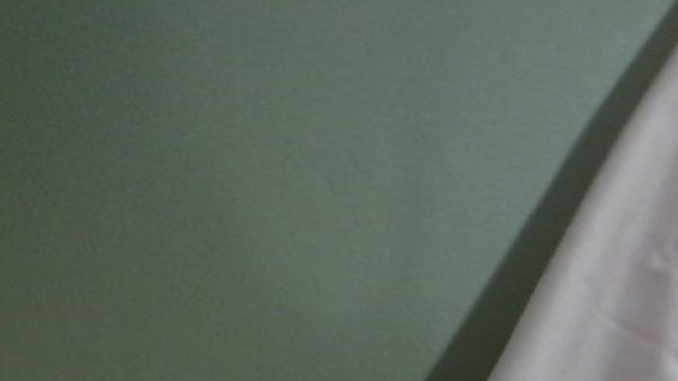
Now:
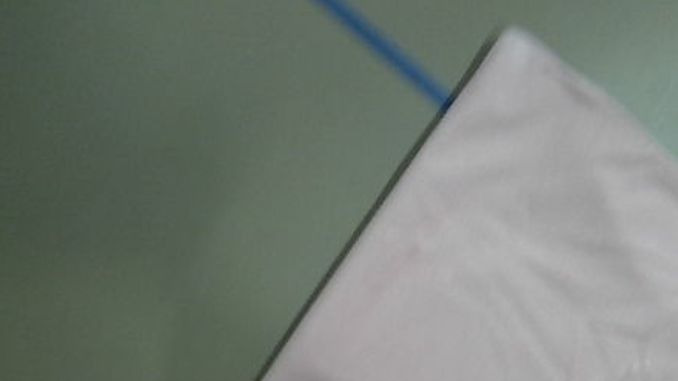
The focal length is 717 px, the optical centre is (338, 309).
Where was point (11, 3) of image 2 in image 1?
out of view
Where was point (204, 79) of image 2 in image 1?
out of view
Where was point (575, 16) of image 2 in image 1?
out of view
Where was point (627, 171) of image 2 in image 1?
out of view
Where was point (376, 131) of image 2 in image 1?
out of view
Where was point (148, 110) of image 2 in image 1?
out of view
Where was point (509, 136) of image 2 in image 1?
out of view
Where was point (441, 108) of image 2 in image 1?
out of view
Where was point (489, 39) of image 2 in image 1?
out of view
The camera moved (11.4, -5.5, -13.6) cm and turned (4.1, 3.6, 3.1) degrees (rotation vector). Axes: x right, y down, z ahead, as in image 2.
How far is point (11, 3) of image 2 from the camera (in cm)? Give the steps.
Match in image 1: out of view, so can't triangulate
Depth by eye ≈ 32.7 cm
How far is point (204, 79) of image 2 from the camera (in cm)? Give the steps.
Match in image 1: out of view, so can't triangulate
Depth by eye ≈ 34.7 cm
